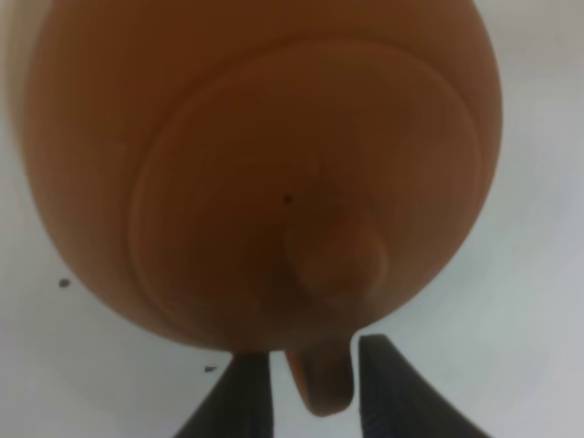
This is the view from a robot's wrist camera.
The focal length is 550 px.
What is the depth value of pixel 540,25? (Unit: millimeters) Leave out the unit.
168
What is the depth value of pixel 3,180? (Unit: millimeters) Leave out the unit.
149
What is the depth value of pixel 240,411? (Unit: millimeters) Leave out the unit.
86
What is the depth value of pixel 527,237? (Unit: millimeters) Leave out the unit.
216
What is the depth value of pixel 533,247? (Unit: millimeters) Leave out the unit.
220
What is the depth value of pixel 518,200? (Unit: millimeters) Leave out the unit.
205
